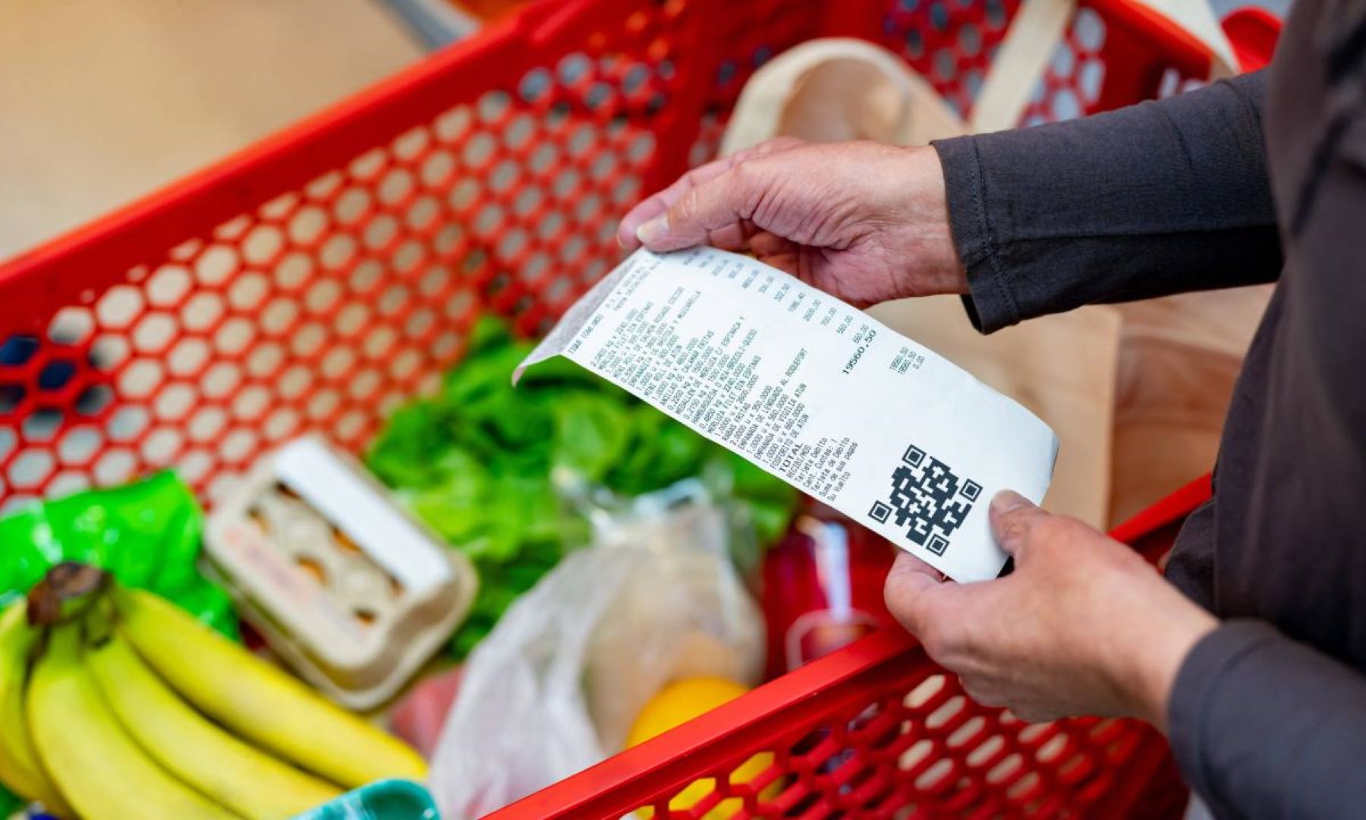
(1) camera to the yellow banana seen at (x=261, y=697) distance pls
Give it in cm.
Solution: ~88.7 cm
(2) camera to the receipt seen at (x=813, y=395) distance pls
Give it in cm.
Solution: ~76.5 cm
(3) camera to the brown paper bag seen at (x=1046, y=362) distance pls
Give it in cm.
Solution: ~96.2 cm
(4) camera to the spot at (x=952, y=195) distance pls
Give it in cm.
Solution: ~79.4 cm
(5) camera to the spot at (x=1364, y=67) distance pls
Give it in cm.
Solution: ~57.4 cm
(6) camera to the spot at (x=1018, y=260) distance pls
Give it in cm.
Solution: ~79.0 cm
